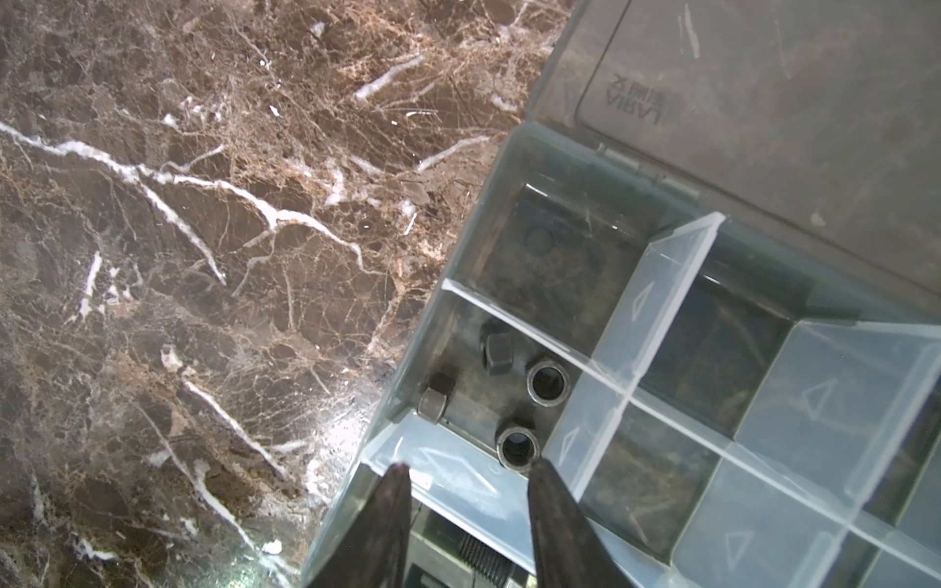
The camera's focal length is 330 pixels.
(1) Would moving the gripper 60 mm in its pointing direction leave it still before the divider seen at (x=458, y=473)?
Solution: no
(2) Could you work out how far sideways the hand needs to shift to line up with the divider seen at (x=458, y=473)? Use mm.
Solution: left: 3 mm
